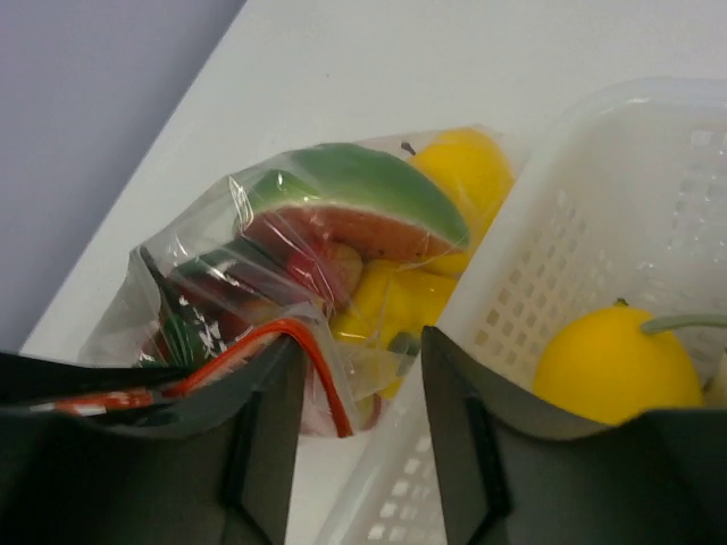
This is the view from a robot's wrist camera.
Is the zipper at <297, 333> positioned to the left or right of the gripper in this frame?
left
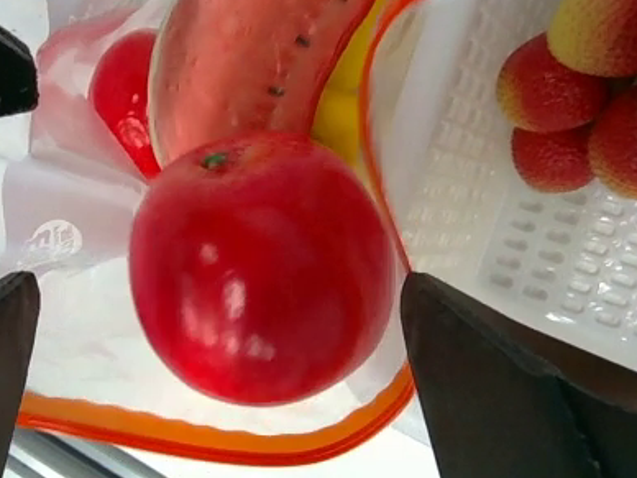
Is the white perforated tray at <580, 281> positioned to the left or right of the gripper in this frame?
right
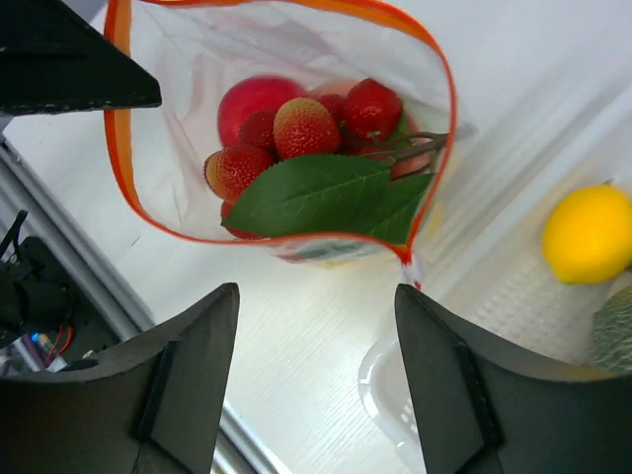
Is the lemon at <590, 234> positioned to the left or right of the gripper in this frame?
right
